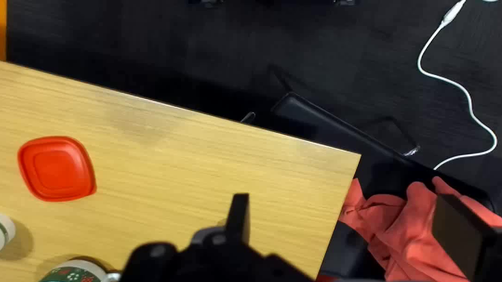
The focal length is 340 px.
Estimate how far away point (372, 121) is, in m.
1.357
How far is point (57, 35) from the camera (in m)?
1.241
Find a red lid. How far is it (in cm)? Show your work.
Pixel: (53, 159)
Endpoints: (22, 176), (90, 161)
Size in pixels = √((90 − 22)² + (176 − 161)²) = 70 px
Real size ≈ 11.7 cm
Depth = focal length × real size ÷ size in pixels = 340 × 11.7 ÷ 70 = 56.8 cm
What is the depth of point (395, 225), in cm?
72.5
